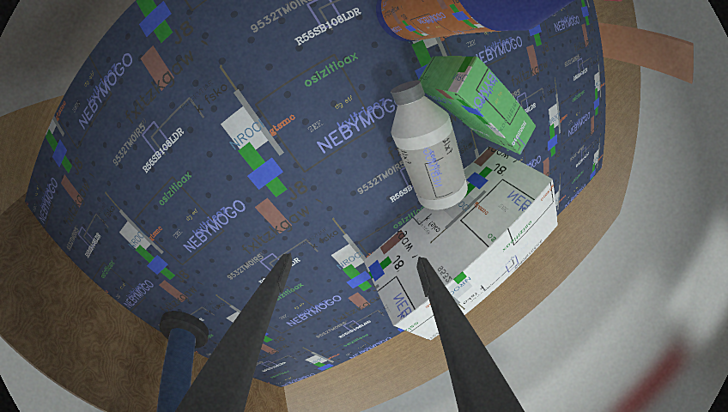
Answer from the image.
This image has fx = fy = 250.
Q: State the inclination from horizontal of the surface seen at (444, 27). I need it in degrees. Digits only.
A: 90
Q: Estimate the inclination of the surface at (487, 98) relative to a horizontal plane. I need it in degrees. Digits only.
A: 0
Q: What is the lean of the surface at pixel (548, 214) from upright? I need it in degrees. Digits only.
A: 90
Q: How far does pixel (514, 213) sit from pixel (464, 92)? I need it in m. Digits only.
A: 0.140
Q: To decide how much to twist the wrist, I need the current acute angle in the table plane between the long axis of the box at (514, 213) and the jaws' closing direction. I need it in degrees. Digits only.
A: 43
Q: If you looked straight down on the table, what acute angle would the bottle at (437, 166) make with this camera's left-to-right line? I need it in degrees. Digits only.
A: 64
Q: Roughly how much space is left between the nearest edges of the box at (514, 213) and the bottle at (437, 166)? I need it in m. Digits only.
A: 0.020
